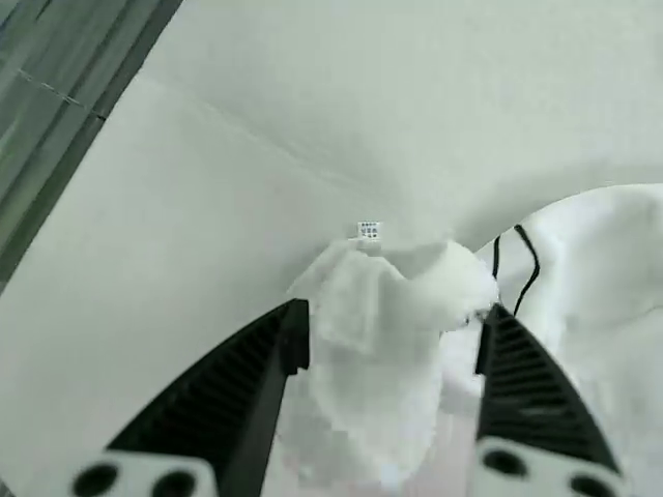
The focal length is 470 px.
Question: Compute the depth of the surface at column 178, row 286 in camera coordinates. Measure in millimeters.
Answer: About 300 millimeters.

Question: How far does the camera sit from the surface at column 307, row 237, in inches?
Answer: Roughly 11.2 inches.

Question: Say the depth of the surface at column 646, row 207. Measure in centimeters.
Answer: It's roughly 24.1 centimeters from the lens.

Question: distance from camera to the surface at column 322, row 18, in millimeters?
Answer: About 303 millimeters.

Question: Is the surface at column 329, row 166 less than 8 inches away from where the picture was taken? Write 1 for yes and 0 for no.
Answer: 0

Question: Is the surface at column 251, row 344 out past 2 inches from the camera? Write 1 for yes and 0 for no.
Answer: 1

